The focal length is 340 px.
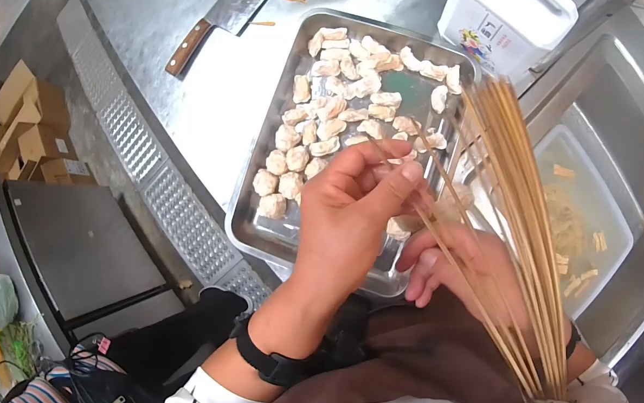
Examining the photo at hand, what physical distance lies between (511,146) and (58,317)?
1.161 m

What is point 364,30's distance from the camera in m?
0.496

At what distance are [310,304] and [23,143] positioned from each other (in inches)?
78.44

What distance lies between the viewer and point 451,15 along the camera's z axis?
1.317ft

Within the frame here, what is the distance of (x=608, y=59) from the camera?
0.473 meters

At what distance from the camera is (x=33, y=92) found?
1346mm

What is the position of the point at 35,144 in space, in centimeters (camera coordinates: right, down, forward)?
(-158.3, -29.6, 131.5)

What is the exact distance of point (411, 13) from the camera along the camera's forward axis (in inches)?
19.37

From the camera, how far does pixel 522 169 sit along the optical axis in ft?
0.719

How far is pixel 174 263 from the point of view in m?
1.562

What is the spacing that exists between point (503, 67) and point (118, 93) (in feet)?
6.189

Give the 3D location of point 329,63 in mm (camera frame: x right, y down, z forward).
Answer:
(10, -218, 498)

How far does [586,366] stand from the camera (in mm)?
248

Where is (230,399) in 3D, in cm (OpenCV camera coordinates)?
(-8.7, 18.1, 26.1)

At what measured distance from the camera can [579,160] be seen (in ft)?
1.967

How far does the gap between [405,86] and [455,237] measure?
0.331m

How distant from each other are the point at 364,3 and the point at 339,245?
47.2cm

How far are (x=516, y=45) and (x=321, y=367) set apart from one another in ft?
1.406
